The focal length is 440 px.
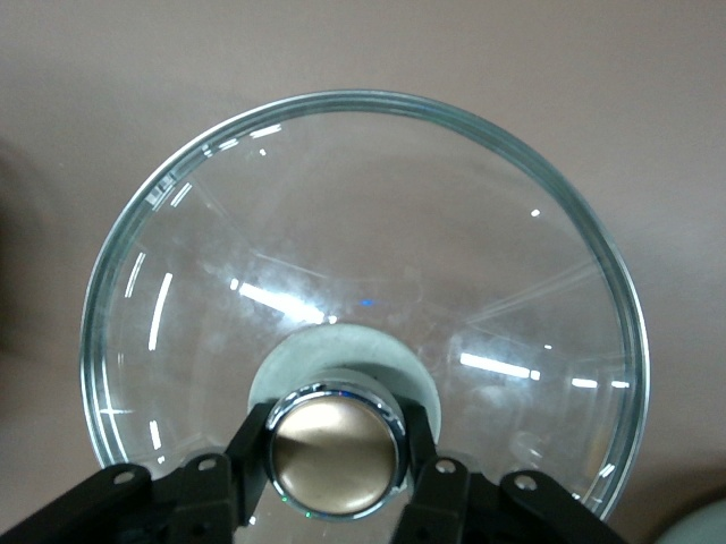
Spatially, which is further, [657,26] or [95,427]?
[657,26]

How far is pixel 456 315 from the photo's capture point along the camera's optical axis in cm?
33.8

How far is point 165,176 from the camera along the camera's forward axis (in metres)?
0.182

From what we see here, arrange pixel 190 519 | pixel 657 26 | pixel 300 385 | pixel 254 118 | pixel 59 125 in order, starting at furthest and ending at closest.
pixel 59 125
pixel 657 26
pixel 254 118
pixel 300 385
pixel 190 519

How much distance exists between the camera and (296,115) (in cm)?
18.1

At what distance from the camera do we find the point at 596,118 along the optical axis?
32.8 cm

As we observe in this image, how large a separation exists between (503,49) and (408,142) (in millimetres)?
97

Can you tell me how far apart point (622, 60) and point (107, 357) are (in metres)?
0.380

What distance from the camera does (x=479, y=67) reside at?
0.327m

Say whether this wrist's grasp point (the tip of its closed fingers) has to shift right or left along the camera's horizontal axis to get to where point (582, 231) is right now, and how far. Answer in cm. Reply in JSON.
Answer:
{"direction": "right", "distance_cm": 10.0}

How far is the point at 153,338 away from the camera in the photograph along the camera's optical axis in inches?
8.96

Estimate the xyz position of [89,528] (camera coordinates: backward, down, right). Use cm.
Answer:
(-9.2, 5.3, -5.8)

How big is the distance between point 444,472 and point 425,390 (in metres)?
0.049

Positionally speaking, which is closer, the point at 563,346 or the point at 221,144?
the point at 221,144

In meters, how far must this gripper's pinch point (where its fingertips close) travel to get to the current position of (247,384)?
0.146

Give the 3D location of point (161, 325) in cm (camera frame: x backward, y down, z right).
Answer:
(-23.2, 2.6, -10.9)

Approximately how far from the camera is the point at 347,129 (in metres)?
0.319

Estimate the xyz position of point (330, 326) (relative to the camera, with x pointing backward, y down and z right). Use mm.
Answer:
(-164, 19, -13)

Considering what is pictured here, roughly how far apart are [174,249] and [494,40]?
0.270 meters

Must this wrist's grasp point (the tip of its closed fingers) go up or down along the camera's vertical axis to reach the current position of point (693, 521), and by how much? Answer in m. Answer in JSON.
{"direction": "down", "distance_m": 0.147}

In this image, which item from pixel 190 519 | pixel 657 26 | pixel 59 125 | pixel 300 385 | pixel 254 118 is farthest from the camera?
pixel 59 125

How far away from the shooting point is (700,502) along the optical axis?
0.390 m

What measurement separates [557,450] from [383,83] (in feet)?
0.909

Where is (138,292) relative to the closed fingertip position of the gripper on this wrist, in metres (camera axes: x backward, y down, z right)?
(-0.051, -0.054, -0.102)

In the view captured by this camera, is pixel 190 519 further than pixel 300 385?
No

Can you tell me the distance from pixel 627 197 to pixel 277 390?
0.313m

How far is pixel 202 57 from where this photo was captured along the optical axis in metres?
0.341
